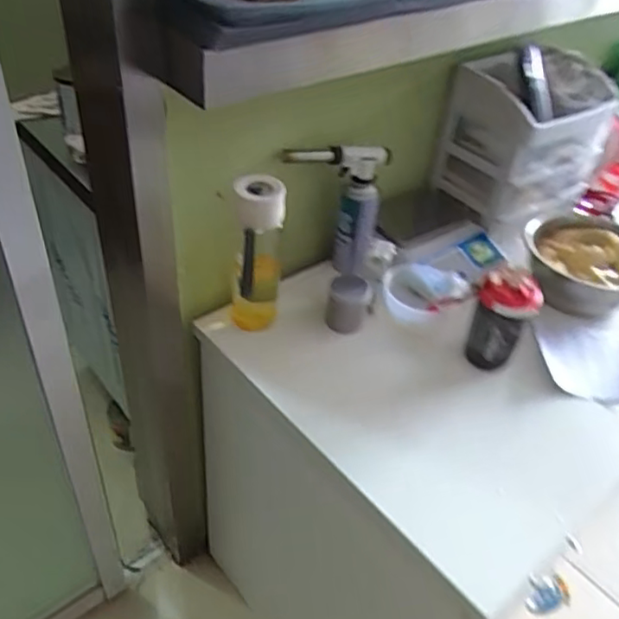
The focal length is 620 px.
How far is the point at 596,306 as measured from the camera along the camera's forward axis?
3.634ft

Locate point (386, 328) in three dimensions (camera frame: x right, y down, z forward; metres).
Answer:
(0.129, 0.031, 1.035)

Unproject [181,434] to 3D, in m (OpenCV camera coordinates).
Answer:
(-0.283, 0.275, 1.365)

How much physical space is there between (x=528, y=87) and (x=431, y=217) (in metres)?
0.354

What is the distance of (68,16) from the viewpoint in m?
0.809

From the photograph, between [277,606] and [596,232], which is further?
[277,606]

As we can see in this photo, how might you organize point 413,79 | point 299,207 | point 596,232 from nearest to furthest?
point 413,79, point 299,207, point 596,232

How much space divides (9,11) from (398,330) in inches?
31.06

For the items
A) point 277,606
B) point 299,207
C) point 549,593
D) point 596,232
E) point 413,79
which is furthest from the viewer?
point 549,593

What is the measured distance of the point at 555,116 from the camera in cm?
114.0

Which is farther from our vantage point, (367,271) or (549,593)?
(549,593)

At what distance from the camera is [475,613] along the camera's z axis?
0.702 m

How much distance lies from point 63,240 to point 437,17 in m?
0.887

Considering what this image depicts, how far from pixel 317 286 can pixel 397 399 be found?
0.245m

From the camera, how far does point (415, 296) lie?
3.569 ft

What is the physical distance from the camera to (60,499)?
1.296m

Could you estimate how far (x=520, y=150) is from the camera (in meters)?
1.107

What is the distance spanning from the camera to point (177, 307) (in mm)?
1087

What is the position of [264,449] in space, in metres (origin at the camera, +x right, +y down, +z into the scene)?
(-0.092, 0.287, 1.274)

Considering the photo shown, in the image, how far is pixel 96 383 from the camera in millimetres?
1673

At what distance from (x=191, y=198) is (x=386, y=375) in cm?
42.1

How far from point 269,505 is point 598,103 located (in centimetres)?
105.1
